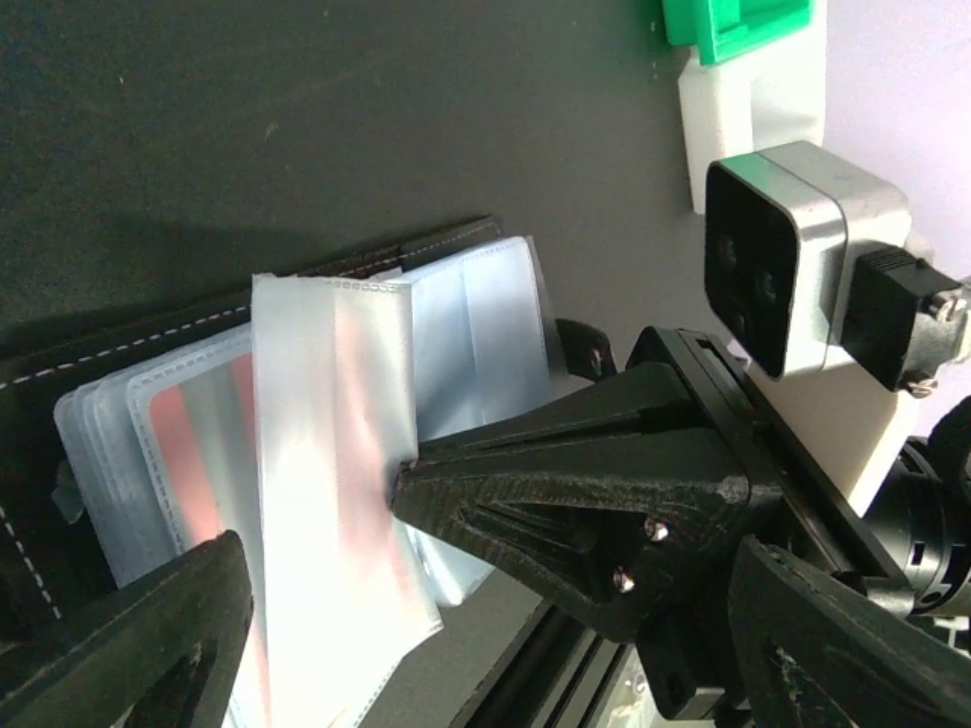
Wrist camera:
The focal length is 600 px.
Q: The gripper needs to line up with the card holder at (52, 561); what side-to-side move does that take, in millimeters? Don't use digits.
A: Left by sixty-nine millimetres
Q: How much distance separates the camera from the card holder at (52, 561), in millimeters? Don't use digits.
A: Ninety-three millimetres
